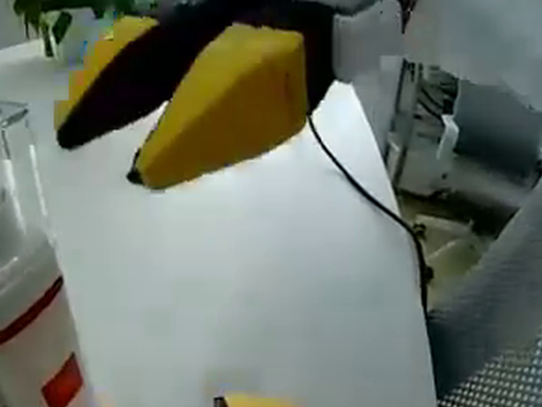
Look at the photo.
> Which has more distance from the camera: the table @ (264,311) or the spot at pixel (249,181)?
the spot at pixel (249,181)
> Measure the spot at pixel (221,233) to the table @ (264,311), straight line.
7.2 centimeters
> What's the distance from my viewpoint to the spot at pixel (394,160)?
201.6 centimeters
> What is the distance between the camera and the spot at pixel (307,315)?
20.0 centimeters
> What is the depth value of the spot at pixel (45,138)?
35.6 centimeters
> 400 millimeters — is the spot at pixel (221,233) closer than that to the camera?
yep
